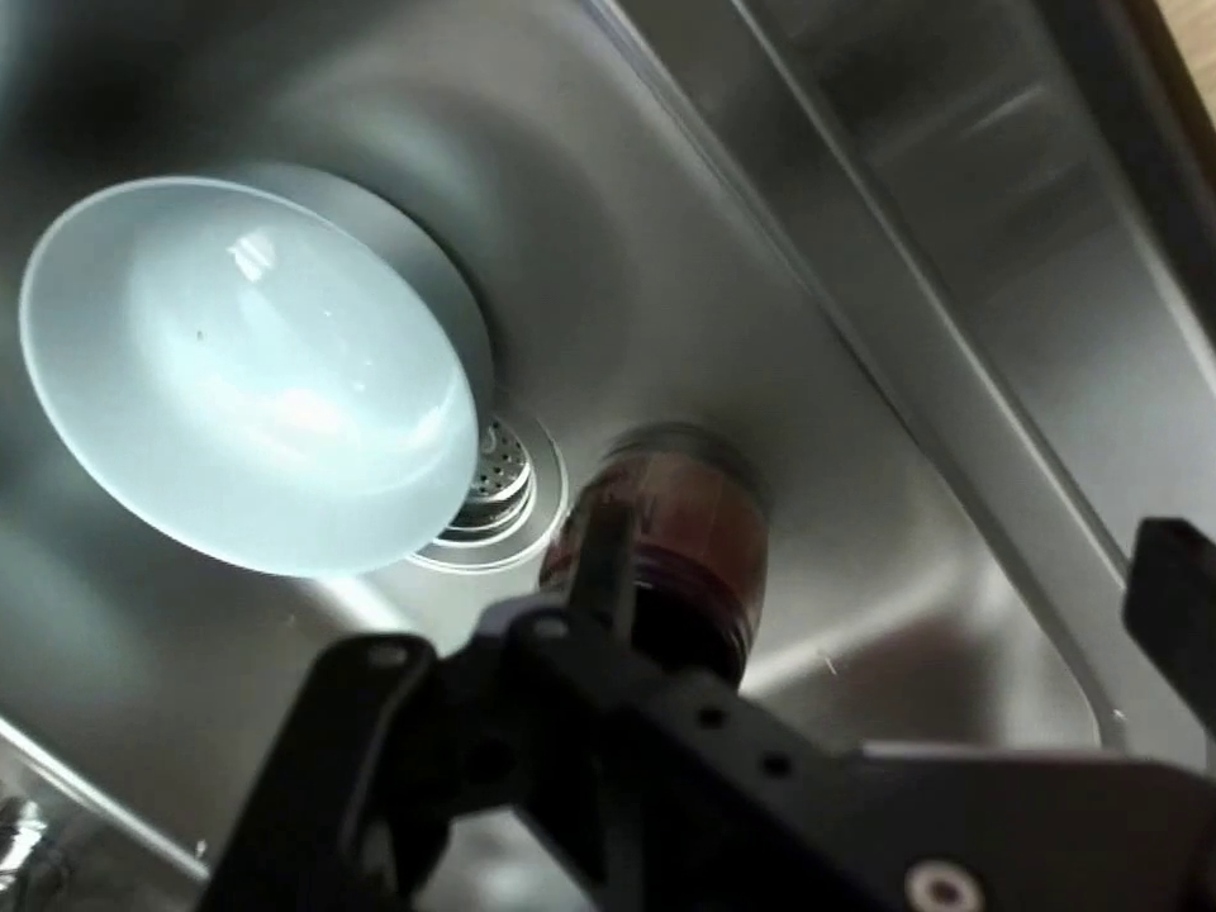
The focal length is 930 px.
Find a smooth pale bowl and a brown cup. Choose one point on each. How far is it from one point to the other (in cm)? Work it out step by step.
Smooth pale bowl: at (252, 381), depth ≈ 43.6 cm
Brown cup: at (693, 517), depth ≈ 38.4 cm
Gap across the image ≈ 21.5 cm
Depth gap = 43.6 − 38.4 = 5.2 cm
Distance = √(gap across the image² + depth gap²) = √(21.5² + 5.2²) = 22.1 cm
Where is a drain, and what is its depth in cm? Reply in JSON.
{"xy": [509, 470], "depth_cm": 45.4}
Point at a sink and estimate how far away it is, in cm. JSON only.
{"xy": [580, 253], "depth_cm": 38.7}
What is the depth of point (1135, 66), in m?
0.20
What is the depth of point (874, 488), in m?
0.42
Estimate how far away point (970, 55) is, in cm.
20.2
